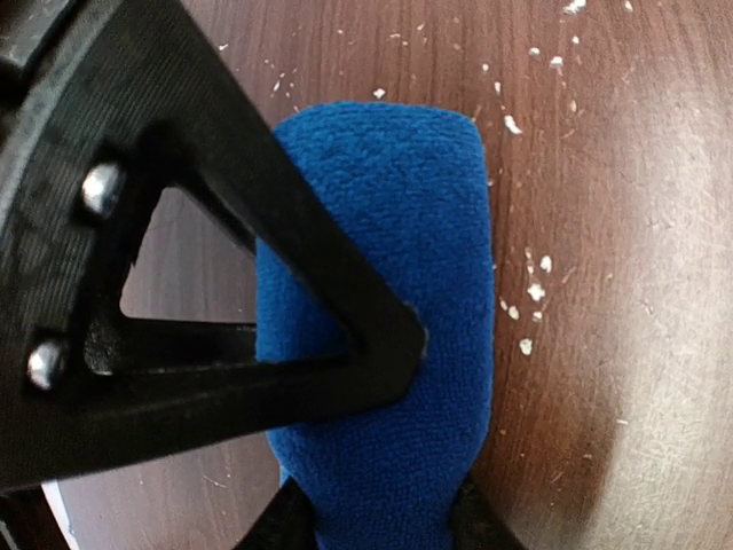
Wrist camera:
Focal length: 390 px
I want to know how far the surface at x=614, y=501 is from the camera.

approx. 8.5 centimeters

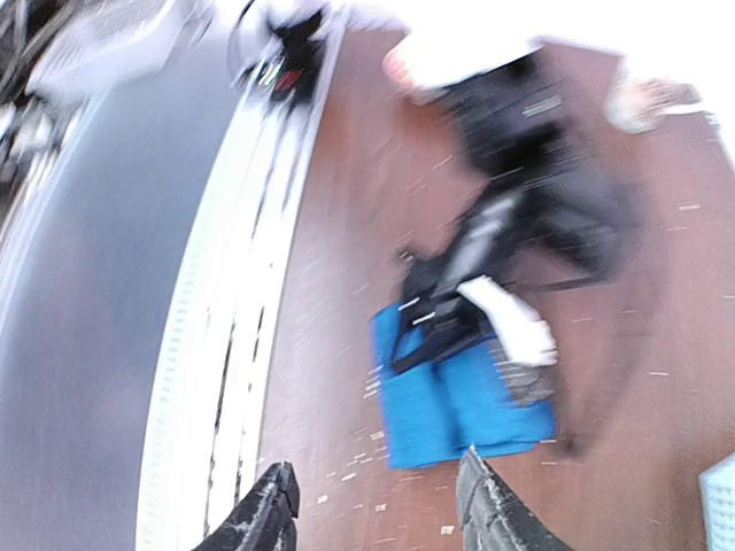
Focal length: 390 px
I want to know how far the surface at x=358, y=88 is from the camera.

approx. 51.8 centimeters

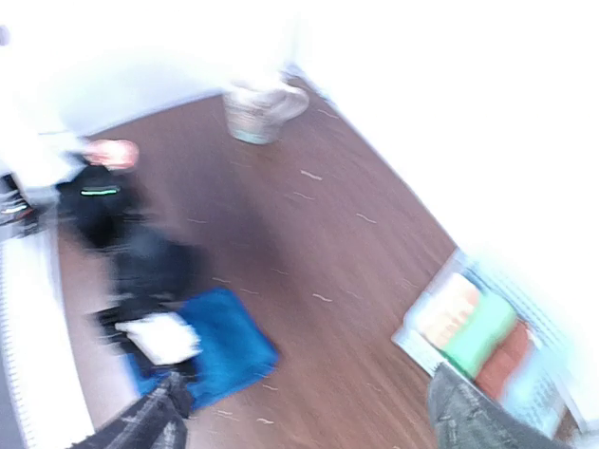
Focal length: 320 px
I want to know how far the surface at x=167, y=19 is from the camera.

approx. 60.2 centimeters

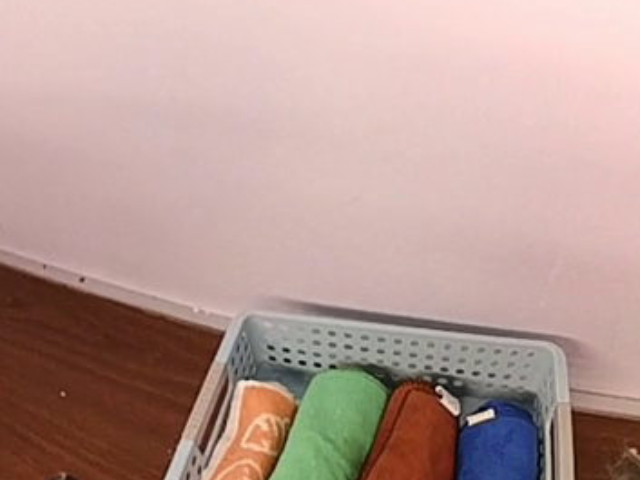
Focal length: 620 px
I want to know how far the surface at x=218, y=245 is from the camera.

approx. 61.7 centimeters

